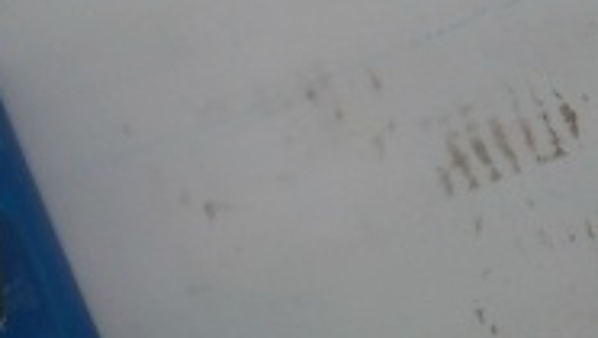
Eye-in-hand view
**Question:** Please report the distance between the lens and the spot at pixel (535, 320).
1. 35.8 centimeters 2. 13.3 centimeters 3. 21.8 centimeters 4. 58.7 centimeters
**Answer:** 1.

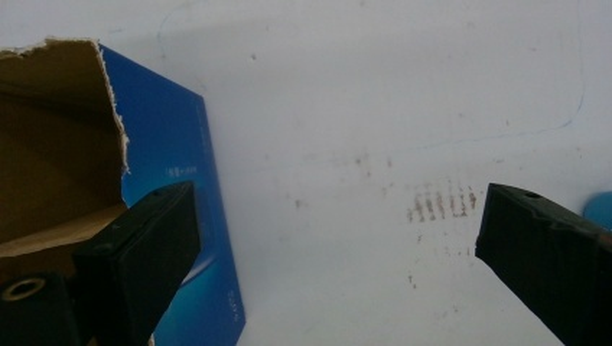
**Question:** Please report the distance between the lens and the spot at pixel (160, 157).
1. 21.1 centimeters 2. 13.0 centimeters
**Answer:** 1.

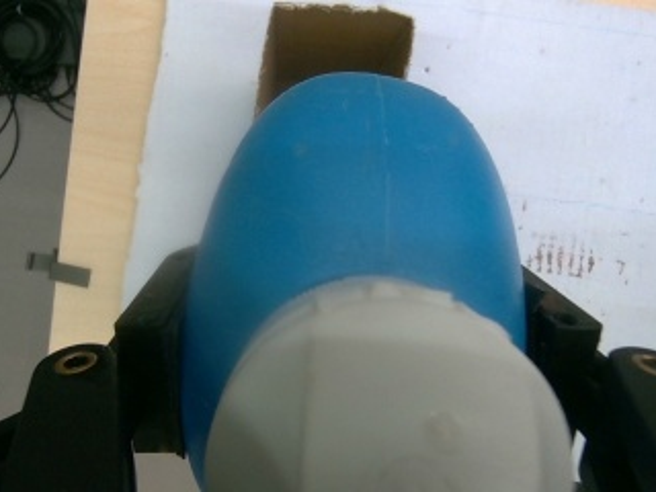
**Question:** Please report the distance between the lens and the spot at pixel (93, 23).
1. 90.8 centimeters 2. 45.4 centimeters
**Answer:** 2.

